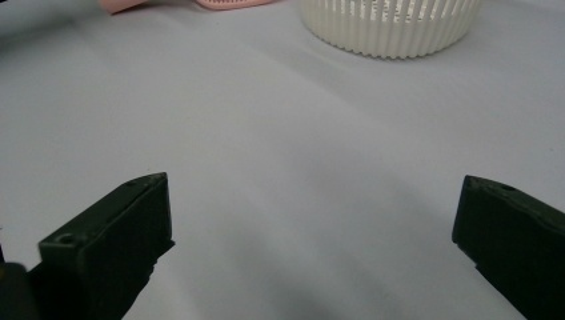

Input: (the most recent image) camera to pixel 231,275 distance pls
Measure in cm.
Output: ~14.0 cm
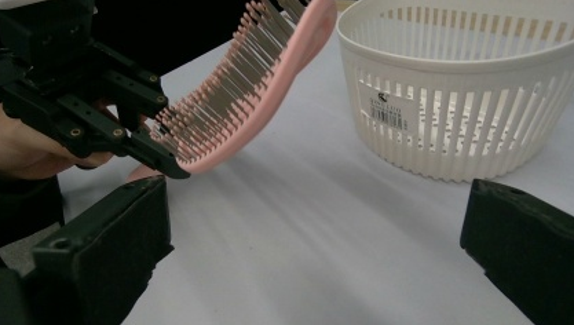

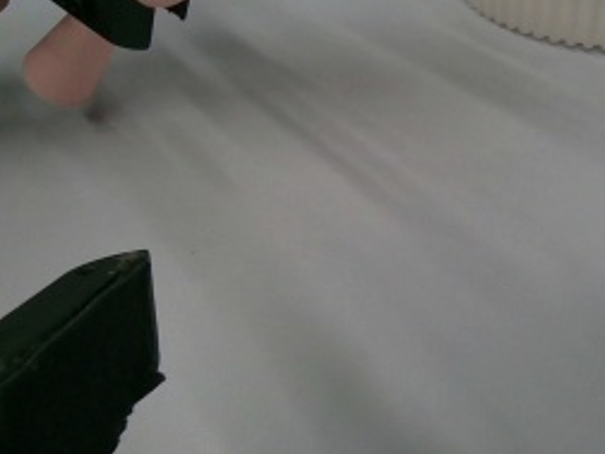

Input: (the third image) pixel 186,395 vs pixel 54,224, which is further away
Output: pixel 54,224
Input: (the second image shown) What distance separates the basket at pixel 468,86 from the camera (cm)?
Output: ~16.2 cm
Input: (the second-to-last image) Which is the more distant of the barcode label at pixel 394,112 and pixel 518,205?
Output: the barcode label at pixel 394,112
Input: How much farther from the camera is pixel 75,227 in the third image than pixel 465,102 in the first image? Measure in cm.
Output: 4.2 cm
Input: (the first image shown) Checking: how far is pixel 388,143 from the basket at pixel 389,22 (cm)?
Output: ~8.9 cm
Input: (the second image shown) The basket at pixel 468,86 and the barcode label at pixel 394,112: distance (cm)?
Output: ~4.9 cm
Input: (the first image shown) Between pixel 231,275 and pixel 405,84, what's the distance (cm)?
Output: ~17.1 cm
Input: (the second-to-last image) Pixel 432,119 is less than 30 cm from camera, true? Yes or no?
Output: yes
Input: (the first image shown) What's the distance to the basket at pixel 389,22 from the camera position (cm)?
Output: ~20.0 cm
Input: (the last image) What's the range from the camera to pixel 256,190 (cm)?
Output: ~21.6 cm
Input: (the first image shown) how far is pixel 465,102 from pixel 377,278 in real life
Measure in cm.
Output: ~13.4 cm
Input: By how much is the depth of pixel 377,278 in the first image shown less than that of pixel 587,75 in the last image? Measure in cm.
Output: 7.5 cm
